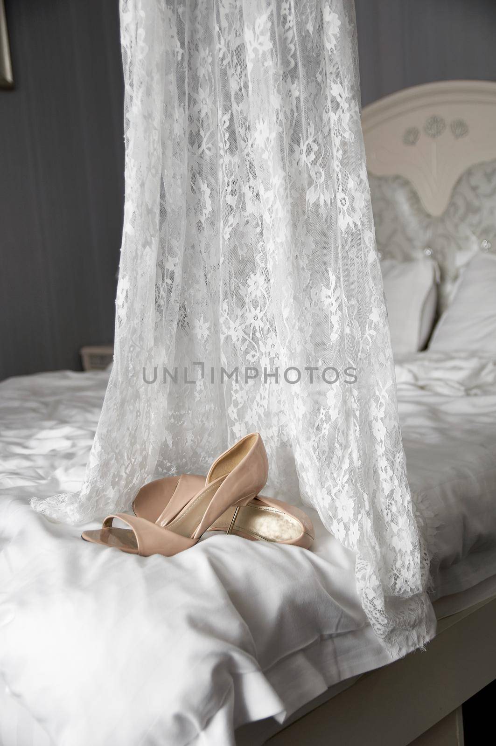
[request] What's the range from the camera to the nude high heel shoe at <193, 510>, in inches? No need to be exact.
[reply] 47 in
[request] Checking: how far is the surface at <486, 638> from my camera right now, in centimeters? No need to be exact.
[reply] 127 cm
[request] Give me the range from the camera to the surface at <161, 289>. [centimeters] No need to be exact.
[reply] 123 cm
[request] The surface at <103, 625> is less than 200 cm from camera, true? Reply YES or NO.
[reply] YES
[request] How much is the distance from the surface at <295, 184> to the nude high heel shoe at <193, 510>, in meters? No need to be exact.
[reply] 0.40 m
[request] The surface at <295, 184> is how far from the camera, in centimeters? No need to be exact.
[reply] 117 cm
